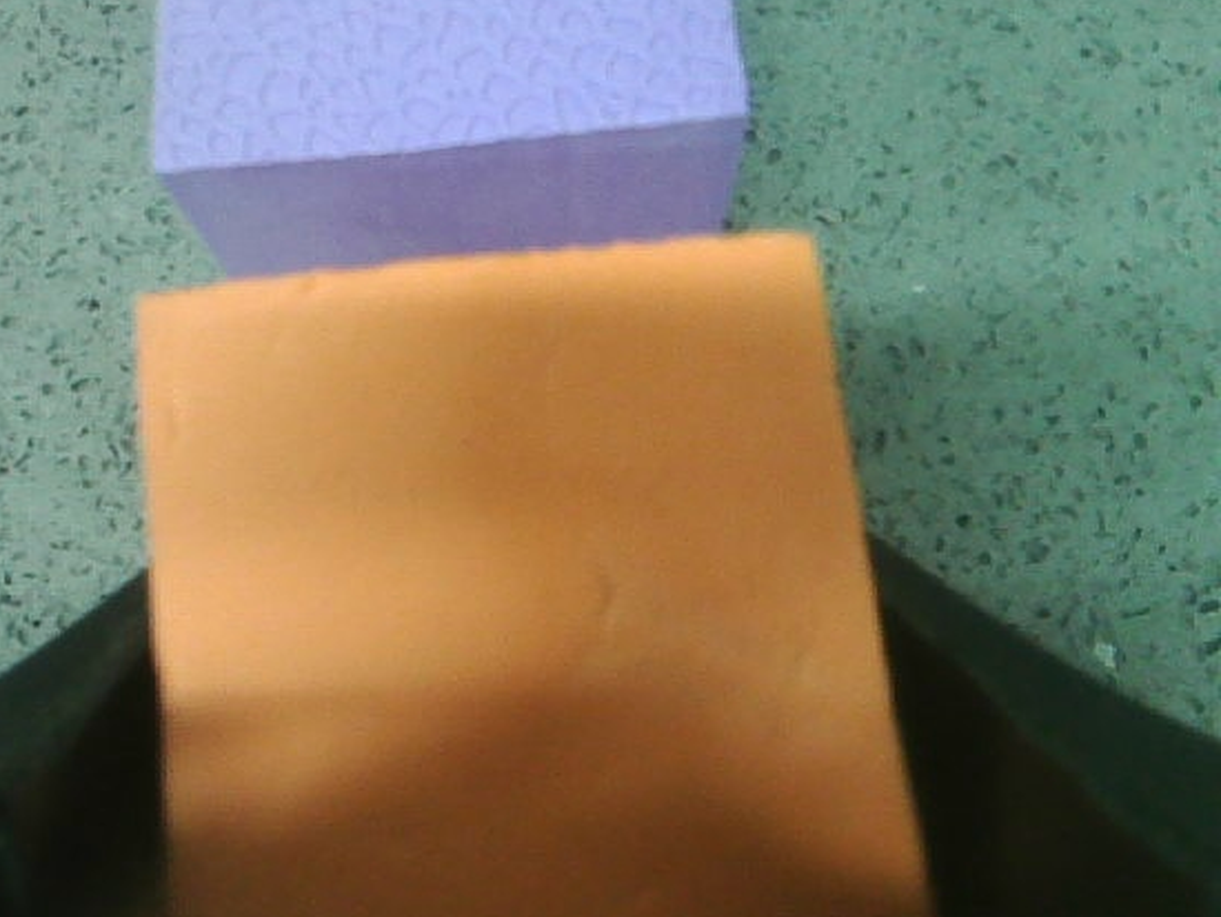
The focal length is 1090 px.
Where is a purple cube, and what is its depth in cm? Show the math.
Position in the image: (418, 61)
Endpoints: (158, 71), (742, 71)
Size in pixels = 742 - 158 = 584 px
Physical size ~ 6.0 cm
Distance from the camera = focal length * physical size / size in pixels = 1090 * 6.0 / 584 = 11.2 cm
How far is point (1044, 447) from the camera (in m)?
0.153
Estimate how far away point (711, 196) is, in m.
0.120
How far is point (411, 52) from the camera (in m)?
0.113
